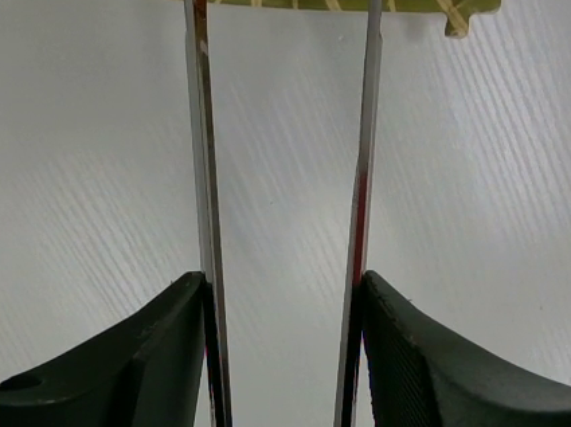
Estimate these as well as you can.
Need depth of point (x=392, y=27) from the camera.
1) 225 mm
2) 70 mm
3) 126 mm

1

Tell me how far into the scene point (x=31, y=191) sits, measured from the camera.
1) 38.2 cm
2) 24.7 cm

2

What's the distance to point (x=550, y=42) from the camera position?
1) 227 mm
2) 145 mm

1

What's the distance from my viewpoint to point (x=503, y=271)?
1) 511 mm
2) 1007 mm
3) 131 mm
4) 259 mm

4

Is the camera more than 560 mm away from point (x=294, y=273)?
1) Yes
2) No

2

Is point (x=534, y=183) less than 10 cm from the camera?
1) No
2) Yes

1

